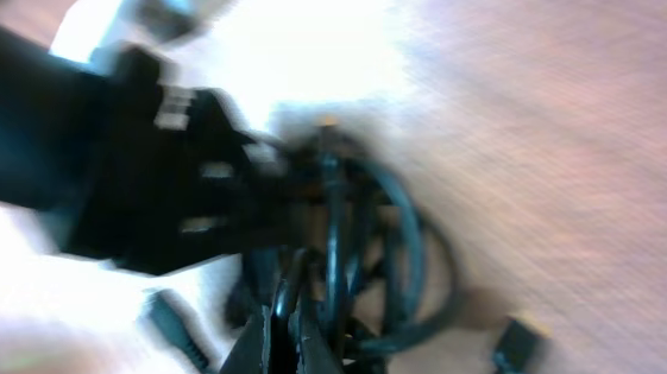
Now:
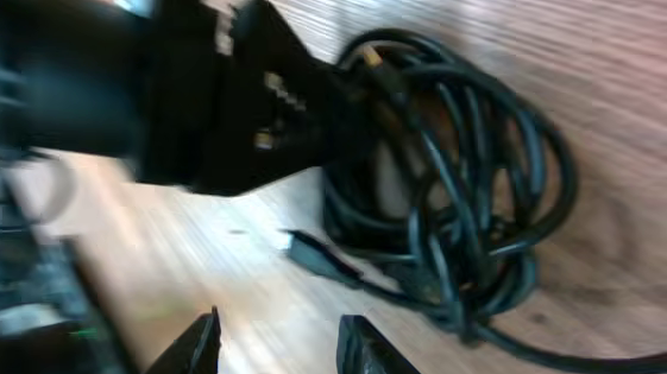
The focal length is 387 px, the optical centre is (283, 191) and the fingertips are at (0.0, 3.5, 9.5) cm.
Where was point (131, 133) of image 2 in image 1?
[62, 193]
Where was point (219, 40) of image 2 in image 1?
[164, 119]
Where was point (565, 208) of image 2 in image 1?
[437, 321]
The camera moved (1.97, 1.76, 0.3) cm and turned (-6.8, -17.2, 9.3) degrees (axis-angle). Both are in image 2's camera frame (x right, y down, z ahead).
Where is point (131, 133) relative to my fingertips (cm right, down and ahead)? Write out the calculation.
Match in image 1: (62, 193)
Lens distortion: small
Corrected for the turn = (62, 193) rotated by (6.8, 17.2, -9.3) degrees = (196, 172)
Parallax in x = 196 − 131 = 65 px
Pixels from centre = 196 − 283 = -87 px
Depth = (focal length × move right − pixels from centre × move ahead) ÷ parallax = (387 × 1.97 − (-87) × 0.3) ÷ 65 = (762.39 − (-26.1)) ÷ 65 = 788.49 ÷ 65 = 12.1 cm
Right of the camera = (x − centre x) × depth ÷ focal length = (131 − 283) × 12.1 ÷ 387 = -4.8 cm
Down from the camera = (y − centre y) × depth ÷ focal length = (133 − 191) × 12.1 ÷ 387 = -1.8 cm
Offset = (right, down, depth) − fingertips = (-4.8, -1.8, 12.1) − (0.0, 3.5, 9.5) = (-4.8, -5.3, 2.6) cm
Would the fingertips close on that exact spot? no
